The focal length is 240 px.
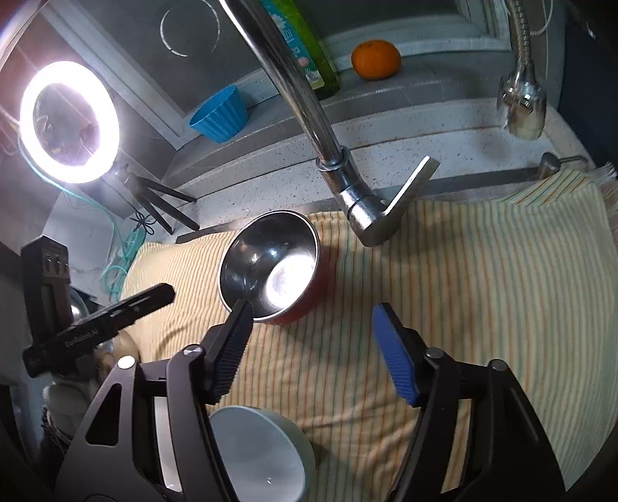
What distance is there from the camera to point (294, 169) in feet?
1.29

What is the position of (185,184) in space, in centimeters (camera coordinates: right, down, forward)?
(-28.1, -13.4, 47.4)

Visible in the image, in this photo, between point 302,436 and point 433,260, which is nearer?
point 302,436

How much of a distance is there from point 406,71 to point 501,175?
0.664 ft

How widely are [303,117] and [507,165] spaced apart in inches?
10.74

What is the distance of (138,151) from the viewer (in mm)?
415

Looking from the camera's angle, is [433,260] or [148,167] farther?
[148,167]

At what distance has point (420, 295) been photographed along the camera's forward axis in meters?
0.19

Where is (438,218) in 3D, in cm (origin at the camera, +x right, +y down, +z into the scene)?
(12.4, -2.5, 20.7)

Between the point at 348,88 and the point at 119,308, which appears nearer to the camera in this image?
the point at 119,308

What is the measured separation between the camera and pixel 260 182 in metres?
0.42

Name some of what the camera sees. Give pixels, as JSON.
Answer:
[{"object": "pale blue ceramic bowl", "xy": [259, 456]}]

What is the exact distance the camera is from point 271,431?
6.65 inches

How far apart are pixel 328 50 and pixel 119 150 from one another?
47.2cm

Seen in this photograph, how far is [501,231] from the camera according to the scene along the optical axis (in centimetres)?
17.2

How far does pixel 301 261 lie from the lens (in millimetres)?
236

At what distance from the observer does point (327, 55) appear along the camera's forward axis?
0.901 feet

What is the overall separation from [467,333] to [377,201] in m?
0.14
